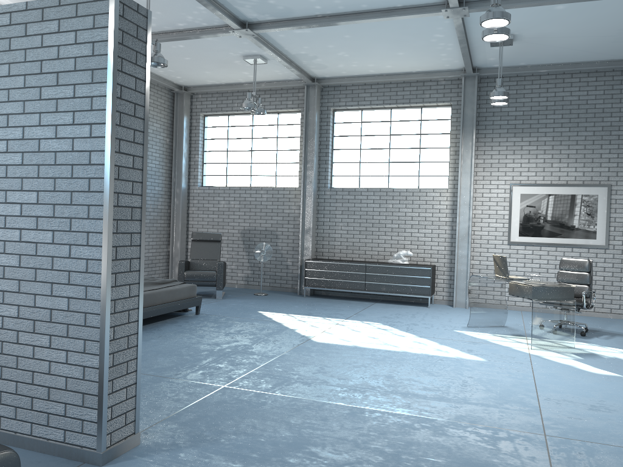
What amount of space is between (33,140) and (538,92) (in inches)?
318

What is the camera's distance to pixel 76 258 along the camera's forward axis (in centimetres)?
290

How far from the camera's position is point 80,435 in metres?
2.90

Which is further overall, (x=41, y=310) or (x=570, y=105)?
(x=570, y=105)

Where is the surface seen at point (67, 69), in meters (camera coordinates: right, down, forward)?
(-1.32, -0.89, 2.91)

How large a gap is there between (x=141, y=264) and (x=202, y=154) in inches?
329

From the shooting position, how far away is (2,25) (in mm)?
3071

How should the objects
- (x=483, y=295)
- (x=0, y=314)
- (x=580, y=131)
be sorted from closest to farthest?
(x=0, y=314) → (x=483, y=295) → (x=580, y=131)

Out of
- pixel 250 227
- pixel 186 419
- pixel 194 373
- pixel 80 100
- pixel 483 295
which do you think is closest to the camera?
pixel 80 100

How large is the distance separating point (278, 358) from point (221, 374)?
0.75 m

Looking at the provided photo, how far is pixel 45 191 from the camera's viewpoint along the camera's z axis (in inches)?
117

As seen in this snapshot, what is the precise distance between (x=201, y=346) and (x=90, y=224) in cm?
303

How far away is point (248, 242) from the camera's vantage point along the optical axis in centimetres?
1065

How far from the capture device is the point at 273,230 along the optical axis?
34.3 ft

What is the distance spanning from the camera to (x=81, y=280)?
2.89 meters

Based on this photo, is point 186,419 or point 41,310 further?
point 186,419

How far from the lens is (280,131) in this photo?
10.6 meters

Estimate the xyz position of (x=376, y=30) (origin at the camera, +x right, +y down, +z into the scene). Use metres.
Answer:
(0.89, -2.78, 7.38)

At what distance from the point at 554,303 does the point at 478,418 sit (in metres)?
2.86

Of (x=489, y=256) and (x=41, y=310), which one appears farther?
(x=489, y=256)

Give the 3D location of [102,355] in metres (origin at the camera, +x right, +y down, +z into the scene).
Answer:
(-1.10, 0.64, 2.83)

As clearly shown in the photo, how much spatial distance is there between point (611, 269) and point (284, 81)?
255 inches

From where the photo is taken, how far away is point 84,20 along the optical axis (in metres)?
2.87
